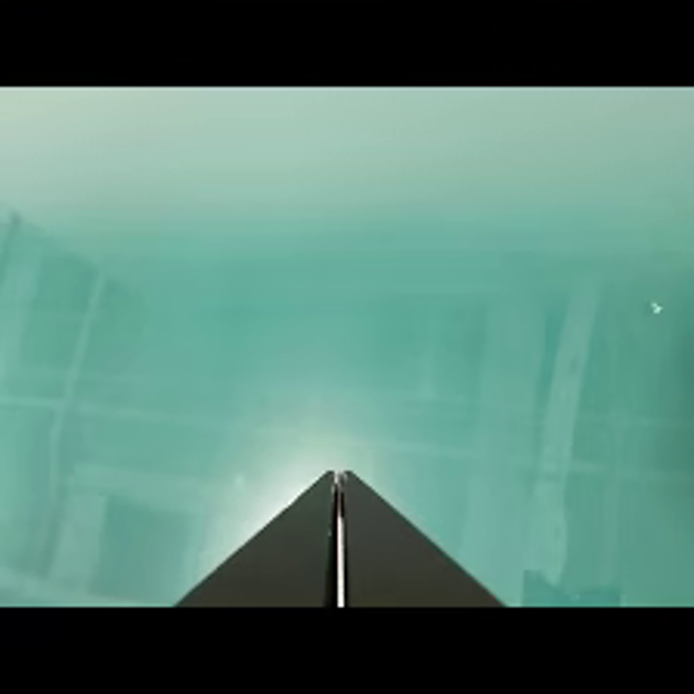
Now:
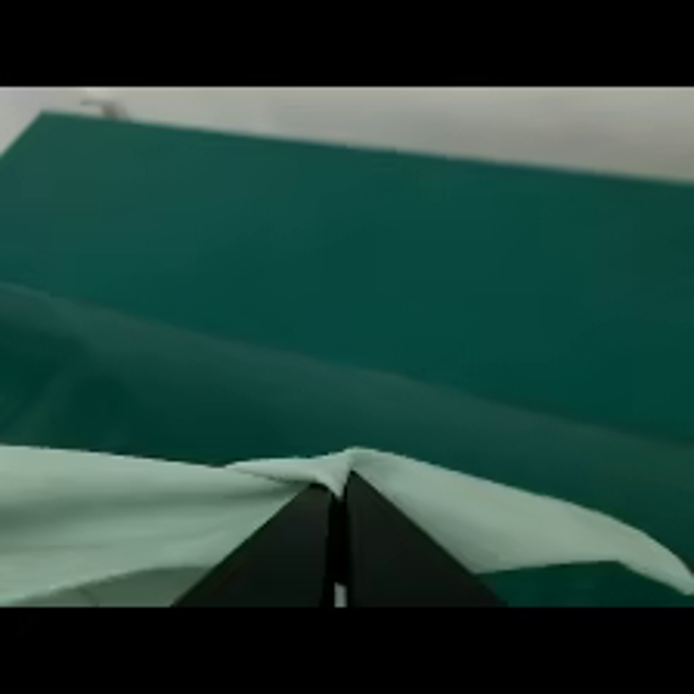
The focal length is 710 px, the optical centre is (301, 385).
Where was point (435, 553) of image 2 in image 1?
on the gripper
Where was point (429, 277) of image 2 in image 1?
out of view
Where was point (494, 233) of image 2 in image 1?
out of view
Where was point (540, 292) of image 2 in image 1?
out of view
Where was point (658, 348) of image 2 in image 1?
out of view
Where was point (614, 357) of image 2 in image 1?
out of view
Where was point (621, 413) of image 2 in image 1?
out of view
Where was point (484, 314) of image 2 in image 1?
out of view
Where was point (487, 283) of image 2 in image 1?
out of view
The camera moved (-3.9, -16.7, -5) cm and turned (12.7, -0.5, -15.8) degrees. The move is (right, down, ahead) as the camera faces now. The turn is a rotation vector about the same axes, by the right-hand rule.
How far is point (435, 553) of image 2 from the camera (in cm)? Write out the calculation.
Same point in image 1: it moves with the camera, so can't triangulate
Estimated depth ≈ 12.4 cm
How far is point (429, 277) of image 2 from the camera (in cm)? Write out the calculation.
Same point in image 1: out of view, so can't triangulate
Estimated depth ≈ 68.2 cm
